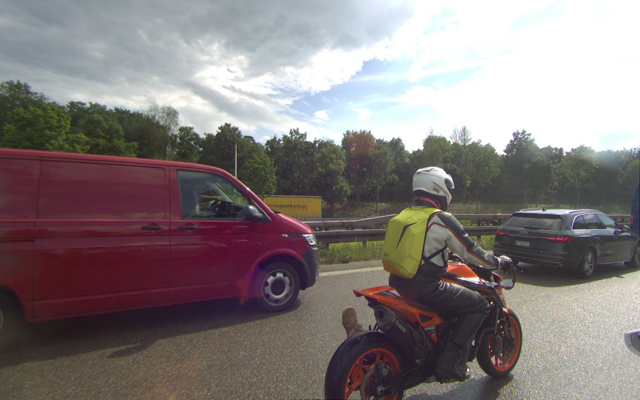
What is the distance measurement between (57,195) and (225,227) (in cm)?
169

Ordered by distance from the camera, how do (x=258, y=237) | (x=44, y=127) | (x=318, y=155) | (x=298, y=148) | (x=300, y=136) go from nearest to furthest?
1. (x=258, y=237)
2. (x=44, y=127)
3. (x=318, y=155)
4. (x=298, y=148)
5. (x=300, y=136)

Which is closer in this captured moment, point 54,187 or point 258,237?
point 54,187

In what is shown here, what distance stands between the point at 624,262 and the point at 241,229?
9809 millimetres

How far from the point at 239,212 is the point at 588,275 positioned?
7.26 m

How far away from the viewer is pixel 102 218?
11.2 ft

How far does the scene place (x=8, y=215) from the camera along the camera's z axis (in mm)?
3071

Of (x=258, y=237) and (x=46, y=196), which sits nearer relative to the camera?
(x=46, y=196)

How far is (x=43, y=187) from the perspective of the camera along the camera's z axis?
324 centimetres

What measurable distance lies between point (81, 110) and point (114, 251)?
214ft

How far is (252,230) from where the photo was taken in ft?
13.8

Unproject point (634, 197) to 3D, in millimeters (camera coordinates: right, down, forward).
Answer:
(11859, -196, 12469)

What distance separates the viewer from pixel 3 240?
303cm

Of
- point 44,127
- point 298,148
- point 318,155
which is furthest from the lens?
point 298,148

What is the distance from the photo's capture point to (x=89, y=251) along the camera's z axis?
131 inches

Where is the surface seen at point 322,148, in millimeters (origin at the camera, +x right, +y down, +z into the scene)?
(55, -9522, 59868)

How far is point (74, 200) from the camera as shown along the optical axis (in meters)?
3.35

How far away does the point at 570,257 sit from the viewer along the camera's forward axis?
658cm

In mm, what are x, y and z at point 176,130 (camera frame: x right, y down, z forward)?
(-26377, -12602, 59500)

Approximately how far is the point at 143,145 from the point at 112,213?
65.4m

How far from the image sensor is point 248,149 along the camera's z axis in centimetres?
5765

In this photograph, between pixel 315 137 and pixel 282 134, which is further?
pixel 282 134

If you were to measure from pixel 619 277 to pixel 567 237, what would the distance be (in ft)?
4.24
